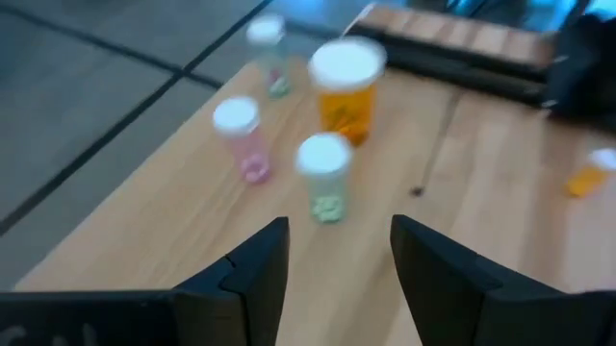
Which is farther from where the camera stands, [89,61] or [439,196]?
[89,61]

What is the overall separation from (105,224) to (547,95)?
20.95 inches

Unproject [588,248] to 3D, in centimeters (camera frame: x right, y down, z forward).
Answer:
(29.2, 7.7, 32.5)

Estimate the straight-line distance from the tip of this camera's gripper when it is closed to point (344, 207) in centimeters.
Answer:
9.7

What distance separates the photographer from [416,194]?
14.95 inches

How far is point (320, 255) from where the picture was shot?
0.194m

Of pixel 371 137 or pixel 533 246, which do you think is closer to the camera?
pixel 371 137

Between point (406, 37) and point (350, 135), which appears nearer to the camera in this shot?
point (350, 135)

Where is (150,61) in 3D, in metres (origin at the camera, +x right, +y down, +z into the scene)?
(-1.066, -0.757, 2.055)

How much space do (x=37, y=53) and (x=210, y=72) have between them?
1419mm

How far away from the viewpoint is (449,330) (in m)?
0.070

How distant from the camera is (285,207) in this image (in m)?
0.215

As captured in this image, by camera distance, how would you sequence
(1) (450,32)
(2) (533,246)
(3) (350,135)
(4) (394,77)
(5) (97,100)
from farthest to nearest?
(5) (97,100) → (1) (450,32) → (4) (394,77) → (2) (533,246) → (3) (350,135)

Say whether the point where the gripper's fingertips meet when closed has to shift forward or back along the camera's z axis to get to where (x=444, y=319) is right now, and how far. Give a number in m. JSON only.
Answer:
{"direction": "back", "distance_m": 0.037}

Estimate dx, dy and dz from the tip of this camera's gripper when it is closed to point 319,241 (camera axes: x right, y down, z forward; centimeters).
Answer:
(-0.5, 2.3, 9.0)

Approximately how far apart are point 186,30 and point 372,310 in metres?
2.533

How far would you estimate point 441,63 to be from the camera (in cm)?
48.9

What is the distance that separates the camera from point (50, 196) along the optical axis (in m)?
1.491

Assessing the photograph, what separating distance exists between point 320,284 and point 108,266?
0.139m

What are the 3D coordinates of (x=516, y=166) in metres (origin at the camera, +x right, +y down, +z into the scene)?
(0.259, -0.011, 0.390)

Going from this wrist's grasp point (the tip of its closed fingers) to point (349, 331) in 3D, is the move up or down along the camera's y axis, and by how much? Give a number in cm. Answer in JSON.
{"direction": "down", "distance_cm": 6.6}

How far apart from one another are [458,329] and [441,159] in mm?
371

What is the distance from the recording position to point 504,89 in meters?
0.451

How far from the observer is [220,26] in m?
2.224

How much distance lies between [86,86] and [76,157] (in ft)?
2.057

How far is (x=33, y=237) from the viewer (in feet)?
4.472

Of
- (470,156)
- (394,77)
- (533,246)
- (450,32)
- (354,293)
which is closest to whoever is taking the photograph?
(354,293)
